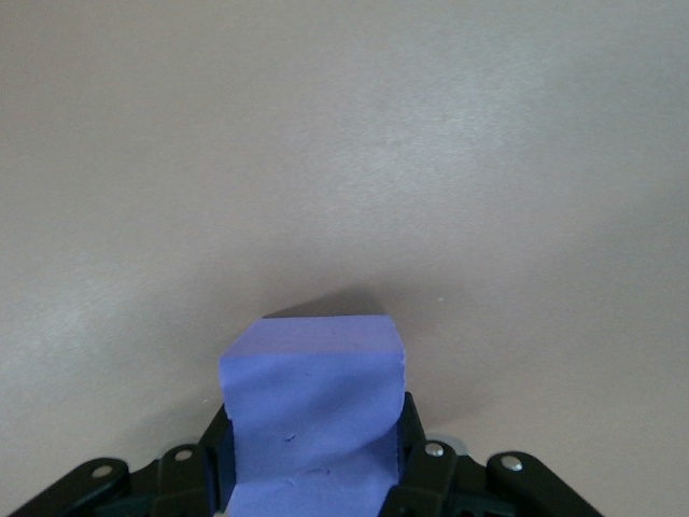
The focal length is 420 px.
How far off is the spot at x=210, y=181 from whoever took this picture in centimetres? ~18.3 cm
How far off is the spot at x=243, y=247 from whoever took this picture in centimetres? ~18.5 cm
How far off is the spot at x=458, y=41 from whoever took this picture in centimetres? ~17.6 cm
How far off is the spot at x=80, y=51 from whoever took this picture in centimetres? ~18.0 cm
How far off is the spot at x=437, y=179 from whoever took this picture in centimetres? ~18.1 cm
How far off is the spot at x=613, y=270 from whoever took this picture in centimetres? ~18.3 cm
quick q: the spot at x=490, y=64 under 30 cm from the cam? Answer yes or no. Yes
